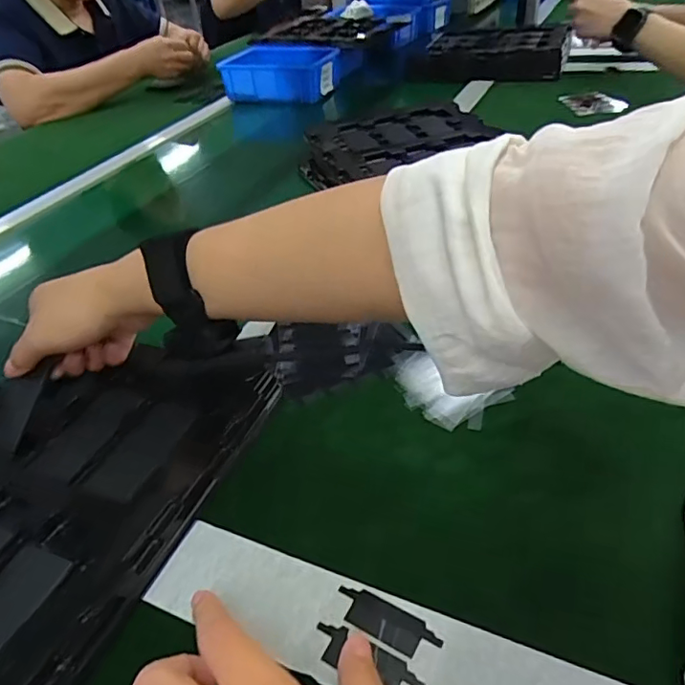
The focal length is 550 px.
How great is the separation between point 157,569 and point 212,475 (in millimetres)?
61

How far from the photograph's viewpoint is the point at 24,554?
0.310 m

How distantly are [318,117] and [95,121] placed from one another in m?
0.447

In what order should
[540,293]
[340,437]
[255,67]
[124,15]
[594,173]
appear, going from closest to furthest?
[594,173] < [540,293] < [340,437] < [255,67] < [124,15]

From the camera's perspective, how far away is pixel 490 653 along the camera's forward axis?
255 millimetres

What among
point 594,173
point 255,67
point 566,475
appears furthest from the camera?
point 255,67

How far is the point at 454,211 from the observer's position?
0.785 ft

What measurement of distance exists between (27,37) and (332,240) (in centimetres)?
120.5

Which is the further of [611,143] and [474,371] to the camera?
[474,371]

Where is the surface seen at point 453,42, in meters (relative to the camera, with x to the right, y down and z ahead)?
(0.217, -0.584, 1.071)

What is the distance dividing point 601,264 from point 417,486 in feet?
0.588

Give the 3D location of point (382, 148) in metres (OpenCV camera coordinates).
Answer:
(0.049, -0.239, 0.680)

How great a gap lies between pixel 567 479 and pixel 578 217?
169 mm

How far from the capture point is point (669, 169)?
7.52 inches

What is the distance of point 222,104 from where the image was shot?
1012 millimetres

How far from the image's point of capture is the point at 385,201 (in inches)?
10.30

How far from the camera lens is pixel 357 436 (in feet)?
1.191

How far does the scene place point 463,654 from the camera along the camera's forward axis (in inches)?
10.07

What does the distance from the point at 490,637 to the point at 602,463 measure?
117 millimetres

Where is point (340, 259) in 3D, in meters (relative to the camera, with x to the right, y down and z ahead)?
(-0.001, -0.041, 0.274)

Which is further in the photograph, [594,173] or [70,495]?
[70,495]

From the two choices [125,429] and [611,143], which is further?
[125,429]

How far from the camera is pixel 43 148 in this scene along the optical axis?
3.395 ft
